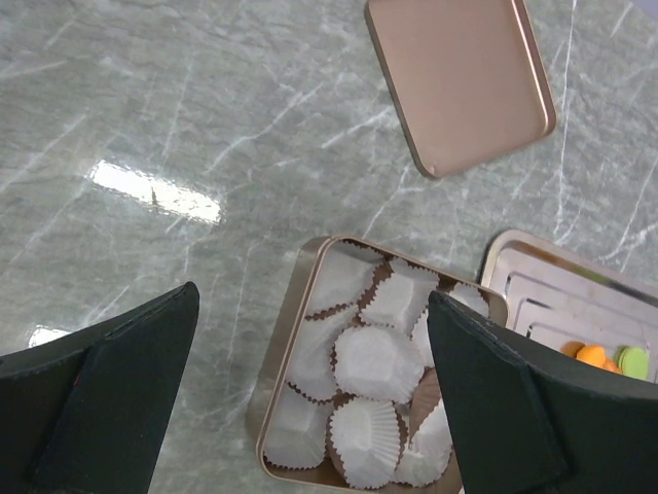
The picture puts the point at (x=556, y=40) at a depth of 45.3 cm.
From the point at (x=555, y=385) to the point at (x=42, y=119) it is 34.7 cm.
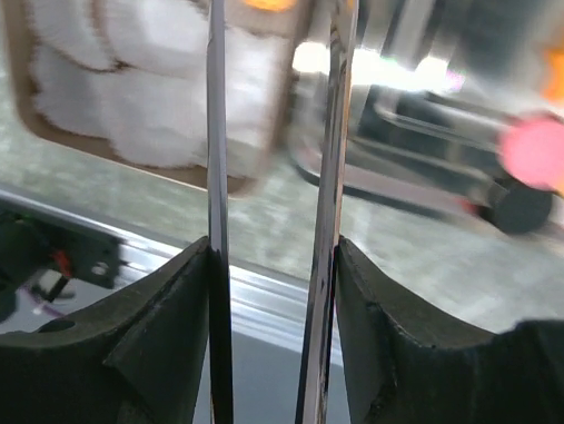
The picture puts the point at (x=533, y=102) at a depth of 27.9 cm.
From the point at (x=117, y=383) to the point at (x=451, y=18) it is 27.6 cm.
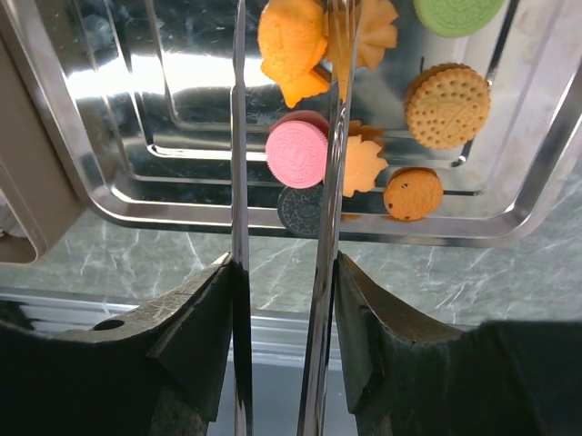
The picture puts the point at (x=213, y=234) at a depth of 30.5 cm.
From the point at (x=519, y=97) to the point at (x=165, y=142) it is 23.2 cm.
